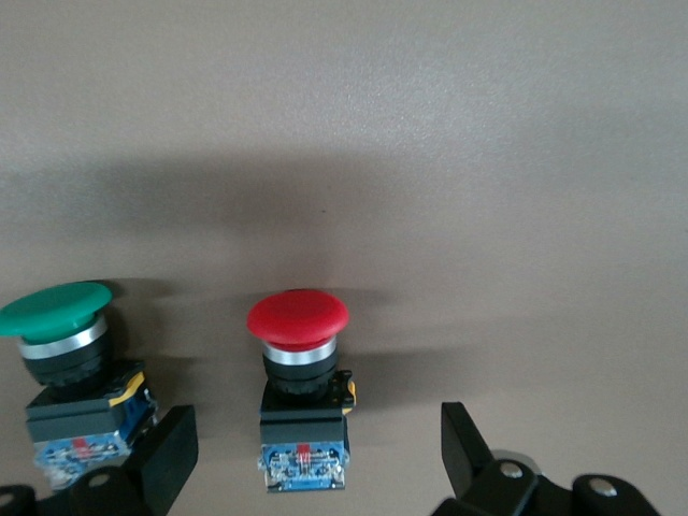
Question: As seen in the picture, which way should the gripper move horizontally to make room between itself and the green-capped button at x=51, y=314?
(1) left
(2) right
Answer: 2

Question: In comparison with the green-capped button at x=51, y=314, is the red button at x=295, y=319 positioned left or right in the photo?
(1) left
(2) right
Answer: 2

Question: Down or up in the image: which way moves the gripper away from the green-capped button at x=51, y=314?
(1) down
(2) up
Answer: 1

